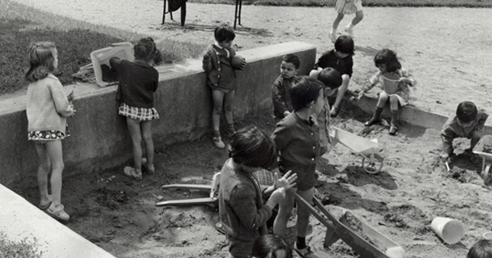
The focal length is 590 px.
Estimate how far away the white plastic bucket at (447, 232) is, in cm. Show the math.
Opposite edges: (430, 227), (463, 227)
Real span ≈ 29.1 cm
Span in pixels = 463 − 430 = 33 px
Depth = focal length × real span ÷ span in pixels = 590 × 29.1 ÷ 33 = 520.3 cm
